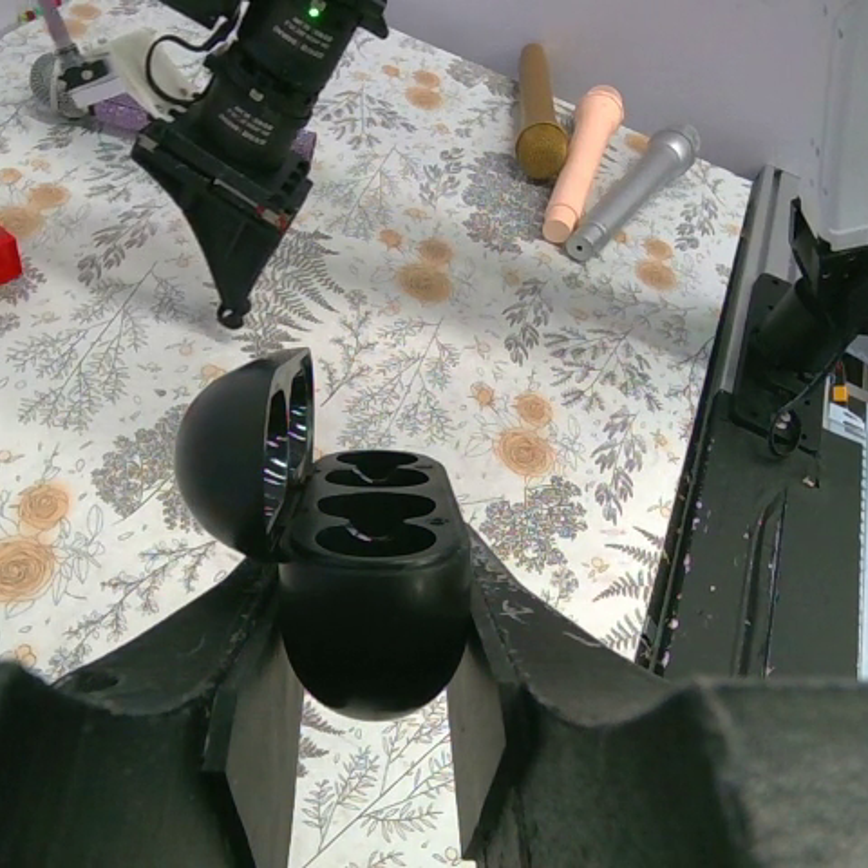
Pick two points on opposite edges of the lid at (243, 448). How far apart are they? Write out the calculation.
Actual span ≈ 2.8 cm
Endpoints: (243, 366), (243, 552)
Apparent span = 552 - 366 = 186 px
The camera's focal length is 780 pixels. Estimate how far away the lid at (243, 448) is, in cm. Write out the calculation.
Depth = focal length * actual span / apparent span = 780 * 2.8 / 186 = 11.7 cm
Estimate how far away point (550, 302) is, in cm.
64.2
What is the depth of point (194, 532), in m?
0.455
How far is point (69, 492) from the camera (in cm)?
45.5
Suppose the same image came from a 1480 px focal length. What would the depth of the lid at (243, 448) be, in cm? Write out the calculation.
Depth = focal length * actual span / apparent span = 1480 * 2.8 / 186 = 22.3 cm
